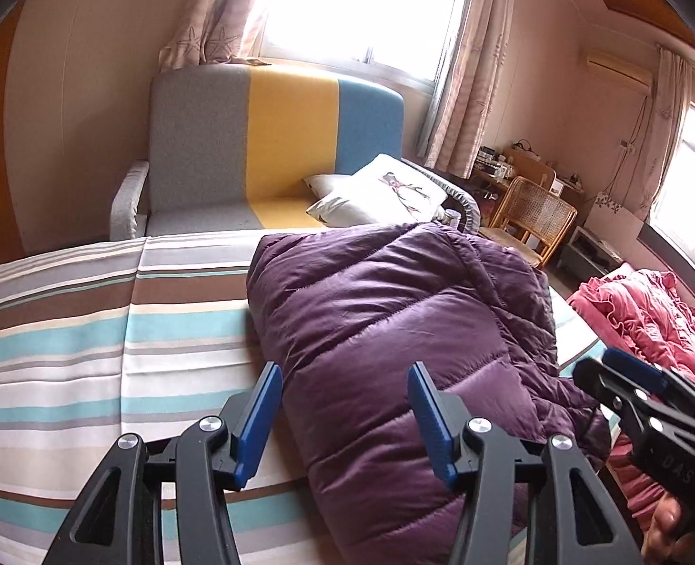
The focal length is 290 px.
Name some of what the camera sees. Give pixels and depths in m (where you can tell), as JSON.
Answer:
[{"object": "purple puffer jacket", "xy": [390, 339], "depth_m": 0.170}, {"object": "white pillow", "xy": [380, 197], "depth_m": 0.843}, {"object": "striped bed", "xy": [81, 359]}]

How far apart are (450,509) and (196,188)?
1.088 meters

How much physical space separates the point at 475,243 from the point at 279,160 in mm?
963

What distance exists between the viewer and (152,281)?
0.309m

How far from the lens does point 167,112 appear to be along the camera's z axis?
74.2 centimetres

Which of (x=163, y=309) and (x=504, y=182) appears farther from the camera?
(x=504, y=182)

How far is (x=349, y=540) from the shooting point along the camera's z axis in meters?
0.104

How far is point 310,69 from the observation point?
958mm

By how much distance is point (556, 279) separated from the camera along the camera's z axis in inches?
71.11

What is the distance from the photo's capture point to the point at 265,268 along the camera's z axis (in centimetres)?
25.0

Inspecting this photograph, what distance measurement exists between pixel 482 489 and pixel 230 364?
249mm

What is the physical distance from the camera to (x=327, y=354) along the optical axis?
0.169m

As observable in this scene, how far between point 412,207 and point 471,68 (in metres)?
1.121

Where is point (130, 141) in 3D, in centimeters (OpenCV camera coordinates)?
(-94.8, -64.1, 91.4)

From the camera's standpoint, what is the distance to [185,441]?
0.062 metres

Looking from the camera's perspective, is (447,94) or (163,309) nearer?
(163,309)

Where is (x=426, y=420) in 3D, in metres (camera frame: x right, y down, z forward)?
(0.027, 0.046, 0.088)

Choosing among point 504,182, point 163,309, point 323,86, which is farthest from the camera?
point 504,182
